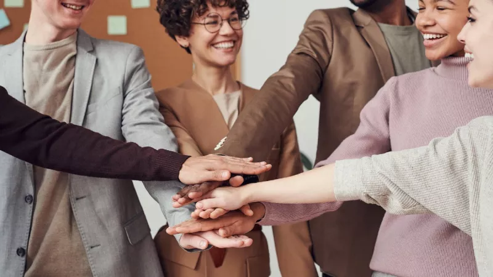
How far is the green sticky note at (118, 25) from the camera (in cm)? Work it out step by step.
Edges: (106, 25), (127, 25)
Actual size ≈ 9.6 cm
Size in the image = 127 - 106 = 21 px
Focal length ≈ 620 px
Depth = focal length * actual size / size in the image = 620 * 9.6 / 21 = 283.4 cm
